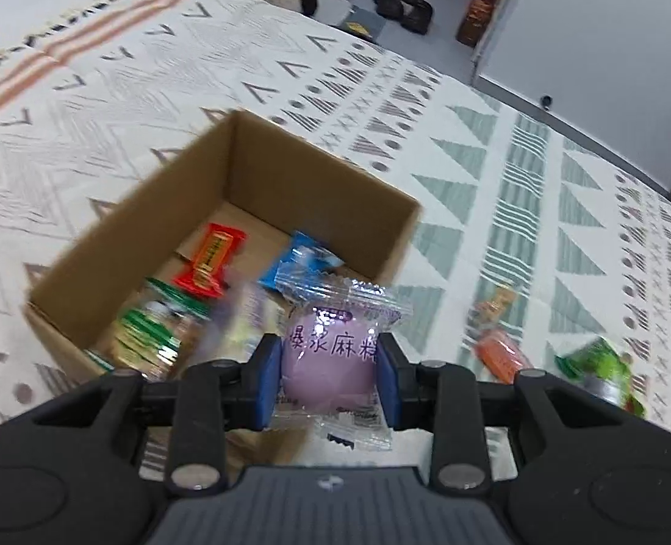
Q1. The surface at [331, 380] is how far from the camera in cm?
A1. about 13.2 cm

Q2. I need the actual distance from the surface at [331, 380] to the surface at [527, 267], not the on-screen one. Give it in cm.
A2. about 35.8 cm

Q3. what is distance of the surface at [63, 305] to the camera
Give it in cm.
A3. about 22.3 cm

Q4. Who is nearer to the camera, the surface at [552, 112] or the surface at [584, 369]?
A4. the surface at [584, 369]

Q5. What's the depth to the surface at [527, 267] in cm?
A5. about 43.0 cm

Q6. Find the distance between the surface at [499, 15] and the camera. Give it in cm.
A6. about 139.5 cm

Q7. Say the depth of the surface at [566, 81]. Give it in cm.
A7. about 134.5 cm

